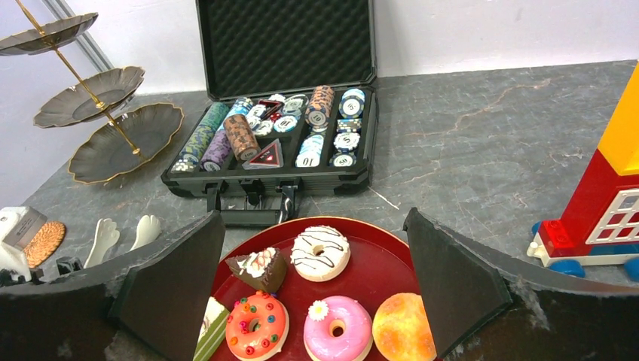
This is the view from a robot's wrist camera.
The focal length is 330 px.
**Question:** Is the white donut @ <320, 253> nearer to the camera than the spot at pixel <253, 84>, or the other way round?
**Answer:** white donut @ <320, 253>

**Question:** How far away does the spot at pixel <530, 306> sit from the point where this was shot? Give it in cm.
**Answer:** 6.3

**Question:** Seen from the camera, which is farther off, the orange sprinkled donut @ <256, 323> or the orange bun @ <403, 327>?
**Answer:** orange sprinkled donut

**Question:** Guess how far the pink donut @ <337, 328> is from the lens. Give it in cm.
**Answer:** 33.1

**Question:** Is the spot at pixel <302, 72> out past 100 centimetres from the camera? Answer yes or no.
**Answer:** no

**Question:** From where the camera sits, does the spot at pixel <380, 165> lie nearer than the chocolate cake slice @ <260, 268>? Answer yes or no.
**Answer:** no

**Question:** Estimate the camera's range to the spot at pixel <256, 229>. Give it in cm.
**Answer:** 46.5

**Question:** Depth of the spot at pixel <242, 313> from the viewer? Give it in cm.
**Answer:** 34.6

